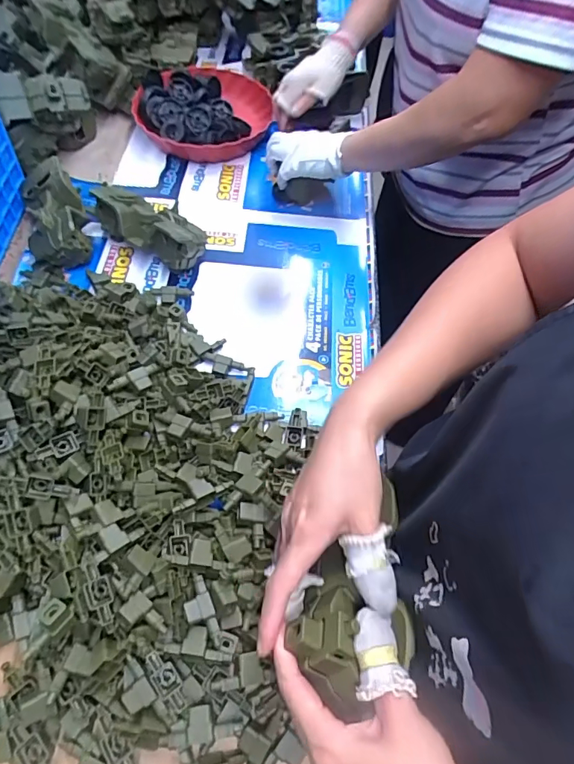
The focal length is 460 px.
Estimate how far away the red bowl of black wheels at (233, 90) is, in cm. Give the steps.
Edge pixels: (130, 112), (273, 112)
Real span ≈ 25.3 cm
Span in the image = 273 − 130 = 143 px
Depth = focal length × real span / span in the image = 460 × 25.3 / 143 = 81.4 cm
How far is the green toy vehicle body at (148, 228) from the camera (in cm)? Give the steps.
Edge pixels: (89, 192), (204, 251)
Real span ≈ 18.6 cm
Span in the image = √((204 − 89)² + (251 − 192)²) = 129 px
Depth = focal length × real span / span in the image = 460 × 18.6 / 129 = 66.3 cm
